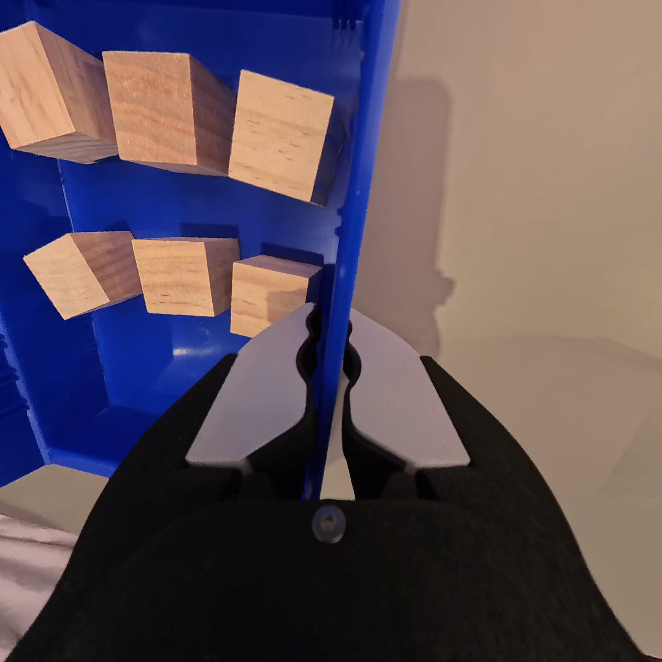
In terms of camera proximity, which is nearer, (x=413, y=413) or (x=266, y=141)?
(x=413, y=413)

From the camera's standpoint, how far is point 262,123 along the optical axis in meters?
0.113

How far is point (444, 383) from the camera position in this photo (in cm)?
8.4

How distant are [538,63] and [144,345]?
0.284 m

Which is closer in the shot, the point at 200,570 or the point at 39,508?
the point at 200,570

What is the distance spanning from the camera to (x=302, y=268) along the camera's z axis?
15.1 centimetres

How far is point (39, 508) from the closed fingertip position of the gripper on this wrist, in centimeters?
45.0

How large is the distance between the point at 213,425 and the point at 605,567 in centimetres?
34.7

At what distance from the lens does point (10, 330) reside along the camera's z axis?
0.166 m

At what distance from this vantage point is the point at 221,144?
0.451 feet

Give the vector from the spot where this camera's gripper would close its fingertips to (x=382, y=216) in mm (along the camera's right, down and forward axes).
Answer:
(30, -55, 14)

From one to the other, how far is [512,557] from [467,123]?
16.9 centimetres

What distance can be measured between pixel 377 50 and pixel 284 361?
0.083 m

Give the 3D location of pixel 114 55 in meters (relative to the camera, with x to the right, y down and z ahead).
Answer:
(-0.088, -0.112, 0.113)

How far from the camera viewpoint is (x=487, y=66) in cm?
12.7

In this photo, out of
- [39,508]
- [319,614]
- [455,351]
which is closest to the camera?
[319,614]

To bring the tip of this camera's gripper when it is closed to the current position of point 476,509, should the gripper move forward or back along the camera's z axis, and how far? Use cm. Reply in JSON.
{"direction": "back", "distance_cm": 8.8}

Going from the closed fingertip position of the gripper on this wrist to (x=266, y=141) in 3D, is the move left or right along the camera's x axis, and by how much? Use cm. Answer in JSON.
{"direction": "left", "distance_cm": 2.6}

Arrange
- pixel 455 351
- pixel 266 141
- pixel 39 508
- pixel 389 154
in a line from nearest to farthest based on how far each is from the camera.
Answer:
pixel 266 141 < pixel 389 154 < pixel 455 351 < pixel 39 508

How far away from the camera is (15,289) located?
0.540ft

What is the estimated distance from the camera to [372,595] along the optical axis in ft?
0.135

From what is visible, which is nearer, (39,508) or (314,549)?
(314,549)

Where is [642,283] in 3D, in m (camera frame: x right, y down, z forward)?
(0.165, -0.025, 0.147)

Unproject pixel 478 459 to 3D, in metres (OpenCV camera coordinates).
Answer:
(0.034, 0.030, 0.064)

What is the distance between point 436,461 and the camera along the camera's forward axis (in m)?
0.063

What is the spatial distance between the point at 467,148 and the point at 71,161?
0.758ft

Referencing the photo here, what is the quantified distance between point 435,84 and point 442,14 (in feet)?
0.081
